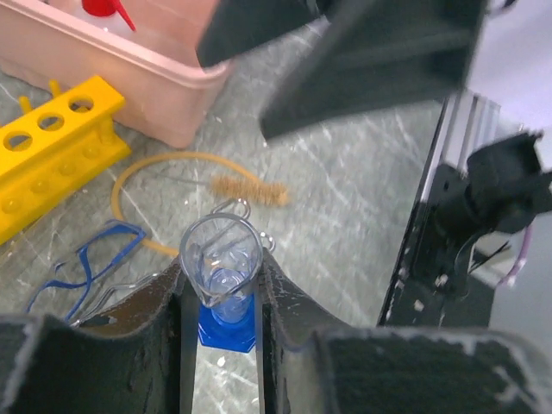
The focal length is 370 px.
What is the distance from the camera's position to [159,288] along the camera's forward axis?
96 millimetres

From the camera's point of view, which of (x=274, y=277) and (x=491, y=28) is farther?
(x=491, y=28)

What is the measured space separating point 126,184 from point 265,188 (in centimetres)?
16.0

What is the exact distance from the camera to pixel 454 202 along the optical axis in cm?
46.0

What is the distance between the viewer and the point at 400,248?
0.477m

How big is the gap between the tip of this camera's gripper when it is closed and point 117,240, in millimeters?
264

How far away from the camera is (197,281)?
10.9 centimetres

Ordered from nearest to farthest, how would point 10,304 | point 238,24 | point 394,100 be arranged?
point 394,100
point 238,24
point 10,304

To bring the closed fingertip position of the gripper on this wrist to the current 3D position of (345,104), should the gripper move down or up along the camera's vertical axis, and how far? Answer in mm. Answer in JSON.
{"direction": "up", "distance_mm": 58}

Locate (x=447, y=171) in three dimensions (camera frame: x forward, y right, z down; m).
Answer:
(0.547, 0.241, -0.051)

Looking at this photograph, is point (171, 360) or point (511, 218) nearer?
point (171, 360)

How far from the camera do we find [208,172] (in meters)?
0.439

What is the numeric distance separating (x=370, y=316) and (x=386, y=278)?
0.174 ft

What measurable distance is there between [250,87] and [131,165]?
8.16 inches

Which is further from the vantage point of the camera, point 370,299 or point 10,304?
point 370,299

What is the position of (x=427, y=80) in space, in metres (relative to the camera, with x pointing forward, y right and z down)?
(0.150, 0.059, -0.049)

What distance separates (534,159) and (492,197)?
5.0 centimetres

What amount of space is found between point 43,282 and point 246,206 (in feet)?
0.725

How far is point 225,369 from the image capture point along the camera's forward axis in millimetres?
348

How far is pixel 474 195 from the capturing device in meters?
0.417

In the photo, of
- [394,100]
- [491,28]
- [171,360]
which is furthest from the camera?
[491,28]

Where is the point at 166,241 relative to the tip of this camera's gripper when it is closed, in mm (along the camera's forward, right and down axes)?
(238, -97, 18)

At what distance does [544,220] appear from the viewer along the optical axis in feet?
1.877

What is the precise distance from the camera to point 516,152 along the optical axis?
389mm

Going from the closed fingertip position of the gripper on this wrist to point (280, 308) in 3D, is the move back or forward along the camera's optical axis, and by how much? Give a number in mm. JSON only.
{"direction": "back", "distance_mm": 63}

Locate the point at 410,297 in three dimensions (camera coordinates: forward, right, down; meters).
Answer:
(0.444, 0.155, 0.105)

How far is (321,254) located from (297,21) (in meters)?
0.282
